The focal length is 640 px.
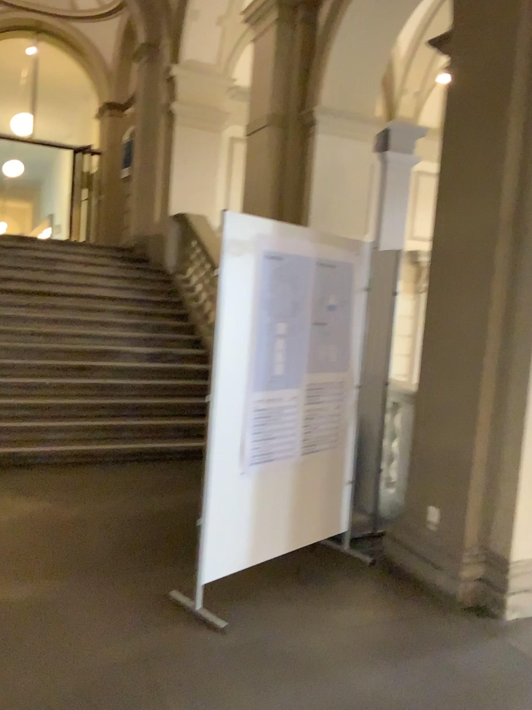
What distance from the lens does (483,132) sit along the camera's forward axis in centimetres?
342

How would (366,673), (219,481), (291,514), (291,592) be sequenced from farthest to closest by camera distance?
(291,514)
(291,592)
(219,481)
(366,673)

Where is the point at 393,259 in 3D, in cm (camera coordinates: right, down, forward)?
(84, -64, 422)

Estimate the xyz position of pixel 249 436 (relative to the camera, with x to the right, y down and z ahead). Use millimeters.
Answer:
(-85, 412, 3244)

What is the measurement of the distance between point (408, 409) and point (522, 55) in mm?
2260

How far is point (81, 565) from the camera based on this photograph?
11.6 ft

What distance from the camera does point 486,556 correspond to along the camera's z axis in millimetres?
3381

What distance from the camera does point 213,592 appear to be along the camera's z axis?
3.30m

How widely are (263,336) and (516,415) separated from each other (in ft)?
4.52

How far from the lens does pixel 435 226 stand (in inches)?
147

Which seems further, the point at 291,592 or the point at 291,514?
the point at 291,514

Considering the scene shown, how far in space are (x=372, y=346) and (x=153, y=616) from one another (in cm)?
213

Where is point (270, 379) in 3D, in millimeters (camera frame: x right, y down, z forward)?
(22, 126, 3321)

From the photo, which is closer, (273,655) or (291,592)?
(273,655)

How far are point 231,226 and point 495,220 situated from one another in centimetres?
138

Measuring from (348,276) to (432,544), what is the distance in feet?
5.24

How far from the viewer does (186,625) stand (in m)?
2.97

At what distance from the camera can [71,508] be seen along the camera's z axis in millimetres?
4385

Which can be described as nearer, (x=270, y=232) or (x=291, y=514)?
(x=270, y=232)

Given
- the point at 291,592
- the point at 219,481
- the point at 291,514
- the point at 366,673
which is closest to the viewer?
the point at 366,673

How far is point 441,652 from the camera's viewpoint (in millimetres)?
2904

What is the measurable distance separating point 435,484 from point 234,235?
5.94 ft

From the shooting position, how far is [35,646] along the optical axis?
8.89 ft
